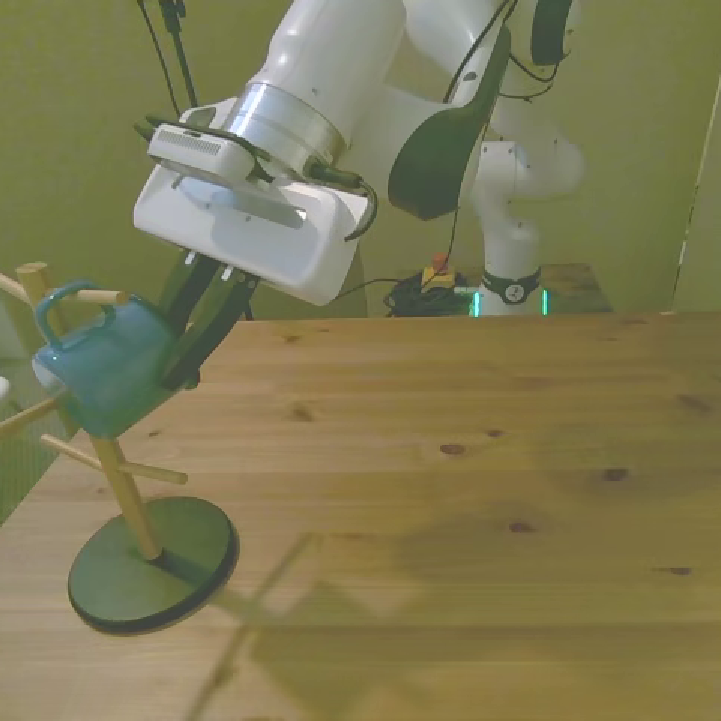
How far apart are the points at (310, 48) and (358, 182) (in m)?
0.103
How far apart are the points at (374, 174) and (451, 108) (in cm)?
8.8
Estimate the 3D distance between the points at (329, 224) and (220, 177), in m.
0.118
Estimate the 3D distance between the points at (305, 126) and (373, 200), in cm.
7.5
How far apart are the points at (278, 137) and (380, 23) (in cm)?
11.9
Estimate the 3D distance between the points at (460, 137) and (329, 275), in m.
0.191
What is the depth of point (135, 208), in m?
0.469
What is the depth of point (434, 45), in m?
0.627
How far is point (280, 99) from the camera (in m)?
0.411
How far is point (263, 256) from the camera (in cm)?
40.6
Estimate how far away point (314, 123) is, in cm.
42.0
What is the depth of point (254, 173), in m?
0.419
